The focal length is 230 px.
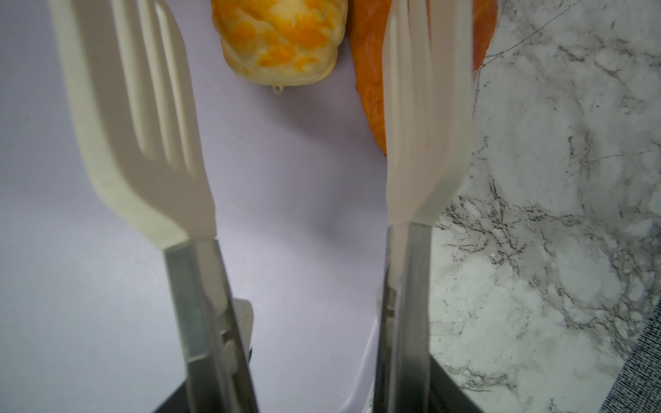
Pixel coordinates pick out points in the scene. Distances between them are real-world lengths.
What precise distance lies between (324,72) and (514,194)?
0.187 meters

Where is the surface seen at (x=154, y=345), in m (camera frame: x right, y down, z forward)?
(-0.105, 0.087, 0.146)

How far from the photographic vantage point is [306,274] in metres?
0.160

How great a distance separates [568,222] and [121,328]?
361mm

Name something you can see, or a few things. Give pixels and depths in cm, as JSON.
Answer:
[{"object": "orange-brown pastry", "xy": [368, 89], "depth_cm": 12.6}]

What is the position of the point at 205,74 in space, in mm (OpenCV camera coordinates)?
(-63, -64, 128)

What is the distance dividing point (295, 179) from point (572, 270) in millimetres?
282

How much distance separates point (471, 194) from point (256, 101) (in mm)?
172

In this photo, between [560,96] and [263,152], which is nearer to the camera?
[263,152]

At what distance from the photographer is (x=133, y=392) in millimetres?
148

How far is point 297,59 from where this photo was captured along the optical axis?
3.95 inches

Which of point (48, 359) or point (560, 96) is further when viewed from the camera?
point (560, 96)

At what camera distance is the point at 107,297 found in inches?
5.34

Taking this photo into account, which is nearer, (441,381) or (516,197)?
(441,381)

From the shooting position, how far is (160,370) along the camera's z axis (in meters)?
0.149

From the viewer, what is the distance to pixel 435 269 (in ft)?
0.618

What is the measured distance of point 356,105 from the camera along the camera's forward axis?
148 millimetres

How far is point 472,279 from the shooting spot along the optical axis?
0.199 metres
